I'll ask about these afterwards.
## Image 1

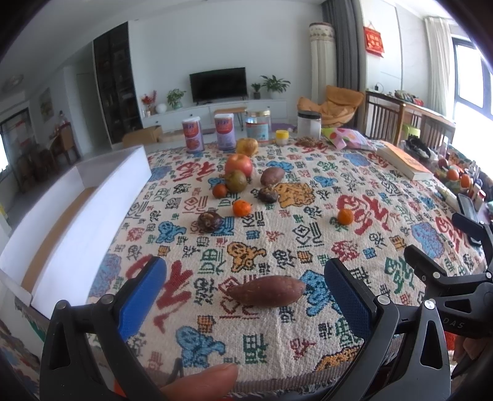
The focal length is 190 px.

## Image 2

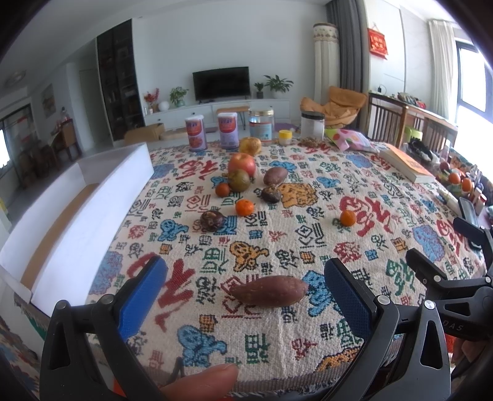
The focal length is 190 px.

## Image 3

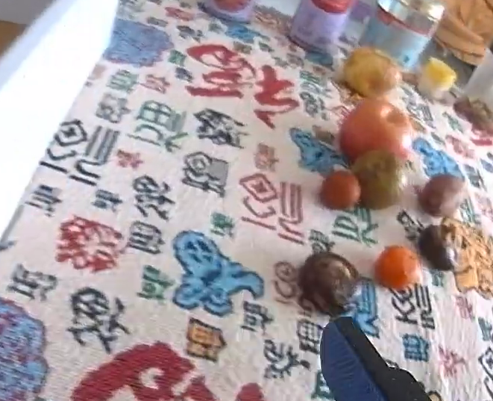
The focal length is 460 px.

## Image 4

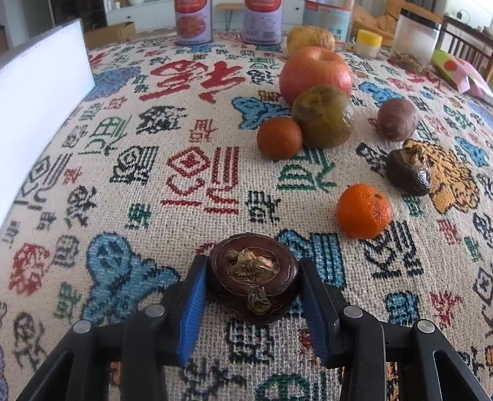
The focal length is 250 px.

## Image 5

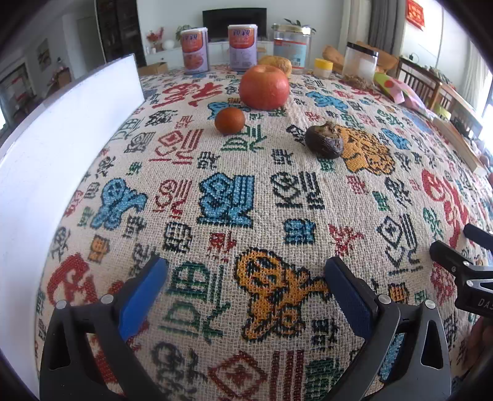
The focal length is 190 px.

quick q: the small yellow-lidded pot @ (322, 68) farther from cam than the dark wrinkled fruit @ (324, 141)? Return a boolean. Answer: True
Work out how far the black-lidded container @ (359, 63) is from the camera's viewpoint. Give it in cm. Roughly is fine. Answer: Roughly 30 cm
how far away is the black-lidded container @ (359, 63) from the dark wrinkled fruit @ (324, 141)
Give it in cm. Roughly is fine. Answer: Roughly 38 cm
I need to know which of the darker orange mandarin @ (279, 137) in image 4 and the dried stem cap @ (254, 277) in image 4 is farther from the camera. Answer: The darker orange mandarin
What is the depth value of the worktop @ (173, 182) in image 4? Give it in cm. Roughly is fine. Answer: Roughly 17 cm
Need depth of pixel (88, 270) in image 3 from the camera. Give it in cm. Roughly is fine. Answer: Roughly 26 cm
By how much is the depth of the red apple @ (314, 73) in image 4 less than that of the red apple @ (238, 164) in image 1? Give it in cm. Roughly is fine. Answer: 25 cm
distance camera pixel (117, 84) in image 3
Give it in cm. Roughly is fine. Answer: Roughly 39 cm
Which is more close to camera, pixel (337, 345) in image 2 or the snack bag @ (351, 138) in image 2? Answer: Pixel (337, 345) in image 2
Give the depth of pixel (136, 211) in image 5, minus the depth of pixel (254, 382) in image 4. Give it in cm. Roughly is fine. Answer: 5 cm
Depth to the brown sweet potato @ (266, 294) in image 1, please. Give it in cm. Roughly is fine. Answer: Roughly 20 cm
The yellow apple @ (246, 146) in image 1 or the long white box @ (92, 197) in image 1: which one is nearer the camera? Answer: The long white box
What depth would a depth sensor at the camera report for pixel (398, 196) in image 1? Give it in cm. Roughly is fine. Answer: Roughly 36 cm
